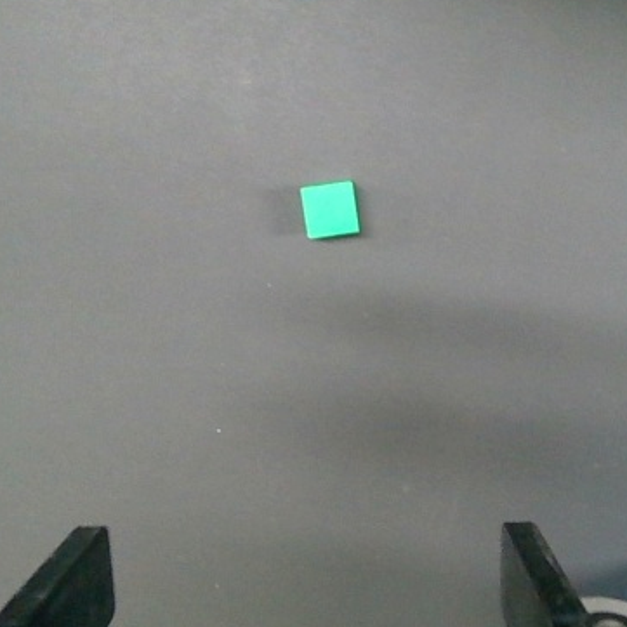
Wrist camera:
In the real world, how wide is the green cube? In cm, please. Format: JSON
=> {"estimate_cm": 3.7}
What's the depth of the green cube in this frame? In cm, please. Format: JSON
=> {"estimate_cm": 47.8}
